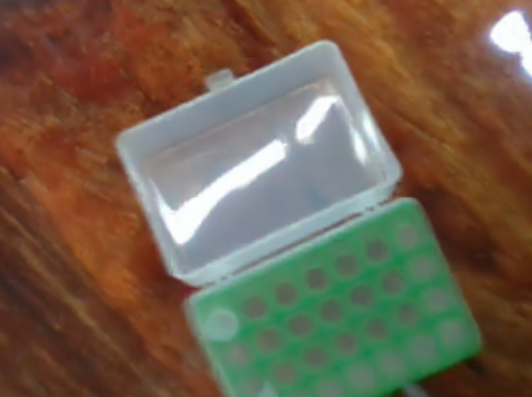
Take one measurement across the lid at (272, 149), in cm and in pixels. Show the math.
Actual size ≈ 15.5 cm
Edge pixels: (144, 212), (365, 105)
Size in pixels = √((365 - 144)² + (212 - 105)²) = 246 px
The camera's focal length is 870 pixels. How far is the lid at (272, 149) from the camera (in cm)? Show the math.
Depth = focal length · actual size / size in pixels = 870 · 15.5 / 246 = 54.8 cm
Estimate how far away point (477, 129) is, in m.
0.567
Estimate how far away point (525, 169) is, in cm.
56.8
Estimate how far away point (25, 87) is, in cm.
55.7
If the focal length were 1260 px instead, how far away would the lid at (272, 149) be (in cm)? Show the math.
Depth = focal length · actual size / size in pixels = 1260 · 15.5 / 246 = 79.4 cm
